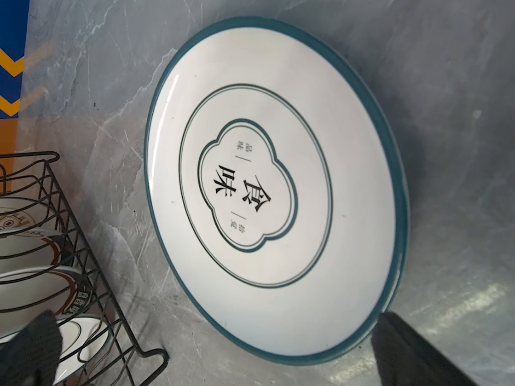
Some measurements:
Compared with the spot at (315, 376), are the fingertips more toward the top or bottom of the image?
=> The fingertips are nearer the top of the image than the spot at (315, 376).
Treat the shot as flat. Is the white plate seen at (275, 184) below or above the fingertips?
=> In the shot, the white plate seen at (275, 184) is above the fingertips.
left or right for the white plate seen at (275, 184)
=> My answer: right.
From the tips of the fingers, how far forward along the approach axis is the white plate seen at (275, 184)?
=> 85 mm more.
